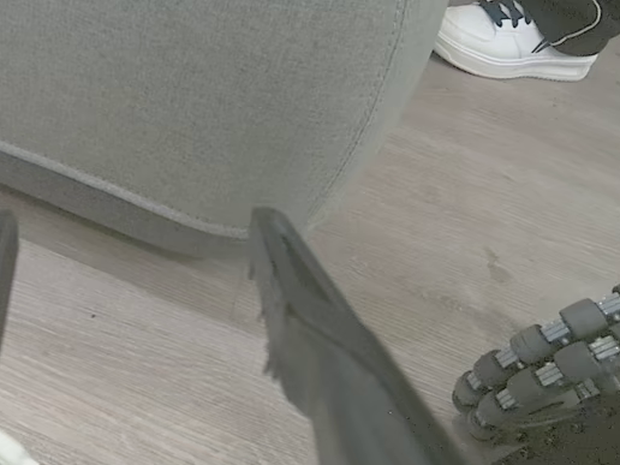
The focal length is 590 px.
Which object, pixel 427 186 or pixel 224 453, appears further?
pixel 427 186

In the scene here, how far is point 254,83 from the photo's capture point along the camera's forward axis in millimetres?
319

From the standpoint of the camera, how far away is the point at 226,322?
1.646 feet

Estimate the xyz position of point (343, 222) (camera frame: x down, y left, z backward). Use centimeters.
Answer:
(-1.1, -3.1, -63.4)

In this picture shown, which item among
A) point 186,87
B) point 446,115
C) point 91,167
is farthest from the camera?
point 446,115

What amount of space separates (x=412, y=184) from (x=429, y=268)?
11.6 centimetres

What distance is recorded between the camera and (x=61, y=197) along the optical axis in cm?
42.4

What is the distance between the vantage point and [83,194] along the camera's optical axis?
15.94 inches

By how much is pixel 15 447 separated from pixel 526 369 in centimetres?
31.8

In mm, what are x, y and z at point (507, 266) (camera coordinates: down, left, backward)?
(31, -196, -685)

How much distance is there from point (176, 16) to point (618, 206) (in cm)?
69.2

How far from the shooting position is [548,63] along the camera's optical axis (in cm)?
93.7

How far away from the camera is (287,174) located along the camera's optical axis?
1.227ft

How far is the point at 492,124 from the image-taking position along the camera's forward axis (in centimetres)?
84.9

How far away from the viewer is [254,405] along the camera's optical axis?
470 millimetres

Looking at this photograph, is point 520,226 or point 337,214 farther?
point 520,226

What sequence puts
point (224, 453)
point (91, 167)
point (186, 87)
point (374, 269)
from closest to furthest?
point (186, 87) → point (91, 167) → point (224, 453) → point (374, 269)

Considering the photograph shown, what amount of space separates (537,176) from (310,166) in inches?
20.17

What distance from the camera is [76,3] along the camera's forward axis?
0.287 metres

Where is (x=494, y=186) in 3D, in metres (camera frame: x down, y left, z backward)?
(-0.057, -0.209, -0.765)

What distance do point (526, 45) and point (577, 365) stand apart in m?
0.622

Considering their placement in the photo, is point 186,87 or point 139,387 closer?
point 186,87

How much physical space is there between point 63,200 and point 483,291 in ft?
1.383
